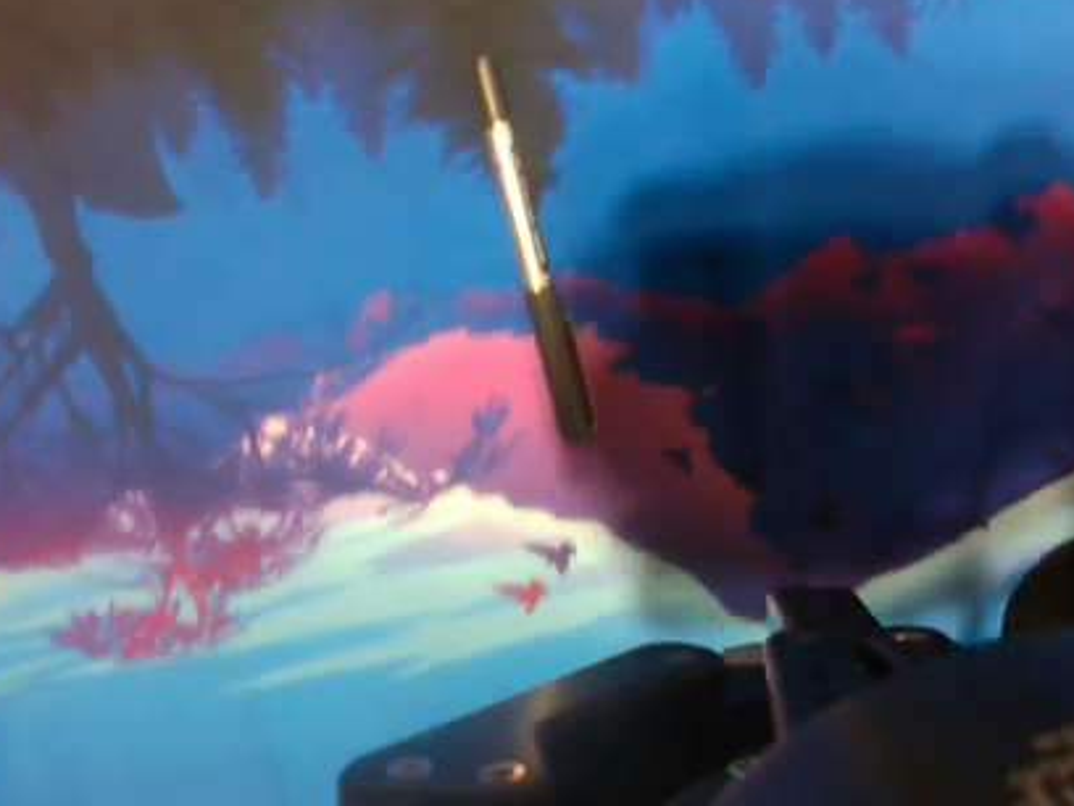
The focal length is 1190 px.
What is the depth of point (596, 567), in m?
0.44
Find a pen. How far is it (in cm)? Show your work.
Location: (538, 254)
Edges: (482, 56), (581, 438)
Apparent size = √((581 − 482)² + (438 − 56)²) = 395 px
Actual size ≈ 13.8 cm
Depth = focal length × actual size ÷ apparent size = 1190 × 13.8 ÷ 395 = 41.6 cm
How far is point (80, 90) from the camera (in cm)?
39.4
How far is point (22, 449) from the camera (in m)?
0.43
